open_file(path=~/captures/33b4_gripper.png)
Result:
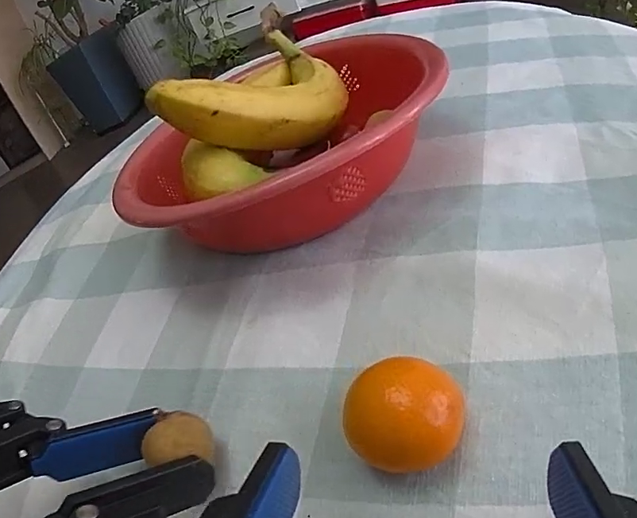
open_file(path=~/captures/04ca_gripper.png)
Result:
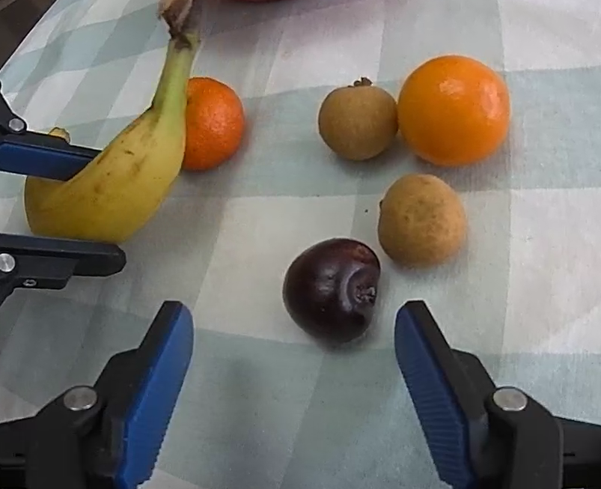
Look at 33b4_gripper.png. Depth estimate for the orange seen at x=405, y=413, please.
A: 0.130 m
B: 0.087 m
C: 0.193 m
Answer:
A
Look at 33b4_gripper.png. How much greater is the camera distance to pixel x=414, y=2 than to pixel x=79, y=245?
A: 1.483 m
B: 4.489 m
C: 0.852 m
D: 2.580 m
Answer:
A
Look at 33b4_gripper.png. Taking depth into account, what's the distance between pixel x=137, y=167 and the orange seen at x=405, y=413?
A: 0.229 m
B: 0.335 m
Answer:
A
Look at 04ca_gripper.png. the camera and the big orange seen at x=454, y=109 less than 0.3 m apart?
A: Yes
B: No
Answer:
A
